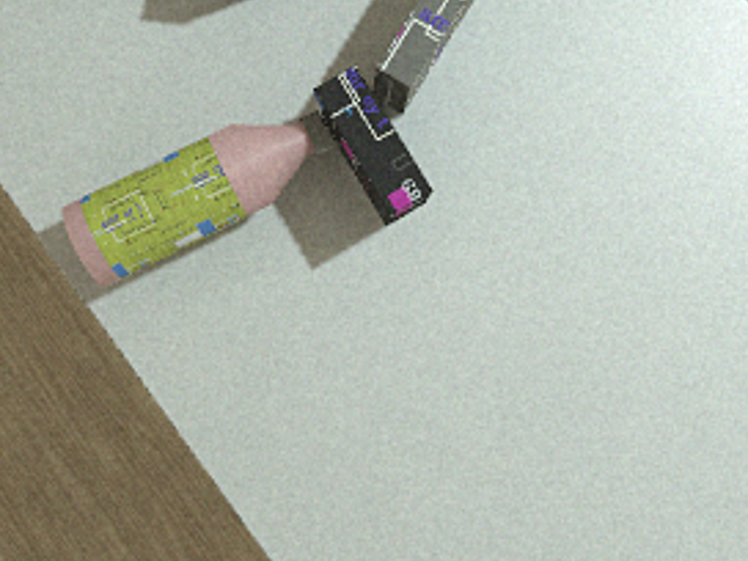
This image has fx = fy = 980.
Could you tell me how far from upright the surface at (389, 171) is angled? 89 degrees
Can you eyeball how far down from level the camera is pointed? 86 degrees
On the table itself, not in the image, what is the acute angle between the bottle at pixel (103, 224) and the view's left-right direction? 27 degrees
